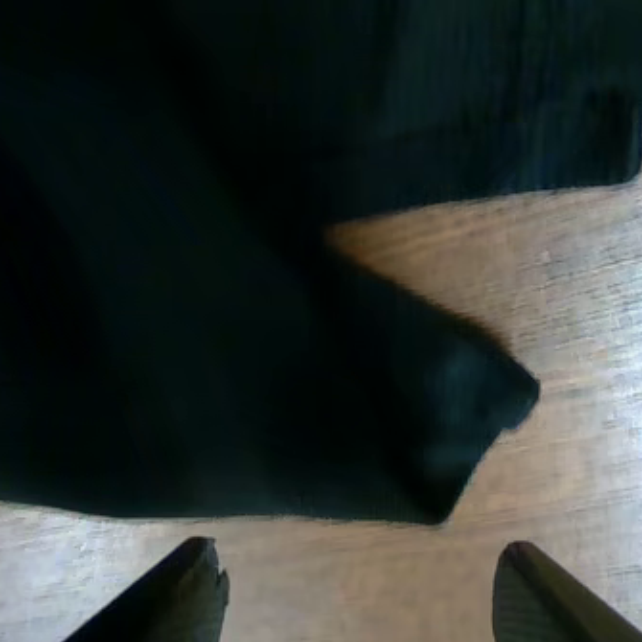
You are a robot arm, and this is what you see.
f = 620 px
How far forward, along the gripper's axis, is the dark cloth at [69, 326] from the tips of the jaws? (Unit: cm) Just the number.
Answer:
2.2
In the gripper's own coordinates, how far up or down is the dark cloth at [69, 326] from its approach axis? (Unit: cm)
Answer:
up by 3.1
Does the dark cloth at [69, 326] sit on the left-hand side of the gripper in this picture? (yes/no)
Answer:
Yes.
